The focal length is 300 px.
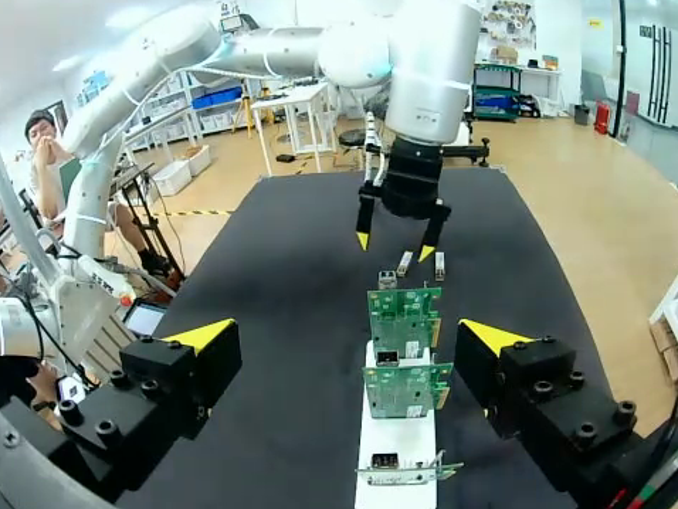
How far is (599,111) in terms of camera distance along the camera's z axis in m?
2.536

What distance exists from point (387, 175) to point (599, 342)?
4.291 ft

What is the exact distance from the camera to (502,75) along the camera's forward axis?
2971mm

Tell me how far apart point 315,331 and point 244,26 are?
160.97 inches

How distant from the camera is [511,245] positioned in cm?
47.5

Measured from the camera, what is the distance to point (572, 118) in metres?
3.064

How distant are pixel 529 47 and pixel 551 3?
0.873 meters

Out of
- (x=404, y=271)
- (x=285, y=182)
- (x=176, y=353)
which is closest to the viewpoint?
(x=176, y=353)

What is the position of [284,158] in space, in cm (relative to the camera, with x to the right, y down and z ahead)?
(-53.1, -91.1, 272.3)

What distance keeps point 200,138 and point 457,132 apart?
14.908 feet

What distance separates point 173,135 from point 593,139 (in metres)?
6.021

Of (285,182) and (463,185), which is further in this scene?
(285,182)

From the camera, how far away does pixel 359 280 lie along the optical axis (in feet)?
1.563

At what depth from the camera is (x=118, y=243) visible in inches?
83.95

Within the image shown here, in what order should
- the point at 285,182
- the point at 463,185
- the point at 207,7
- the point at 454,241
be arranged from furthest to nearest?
the point at 207,7 → the point at 285,182 → the point at 463,185 → the point at 454,241

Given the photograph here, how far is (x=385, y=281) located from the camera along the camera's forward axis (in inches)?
10.12

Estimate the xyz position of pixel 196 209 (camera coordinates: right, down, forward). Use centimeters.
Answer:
(-121.2, -35.5, 231.4)

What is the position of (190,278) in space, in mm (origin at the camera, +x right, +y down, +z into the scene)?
(-286, 53, 528)

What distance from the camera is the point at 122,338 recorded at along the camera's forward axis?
60.6 centimetres

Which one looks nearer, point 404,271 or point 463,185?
point 404,271

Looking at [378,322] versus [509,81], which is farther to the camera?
[509,81]

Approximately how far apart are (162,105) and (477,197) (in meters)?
4.936

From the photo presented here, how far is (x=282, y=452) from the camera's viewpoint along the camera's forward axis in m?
0.280
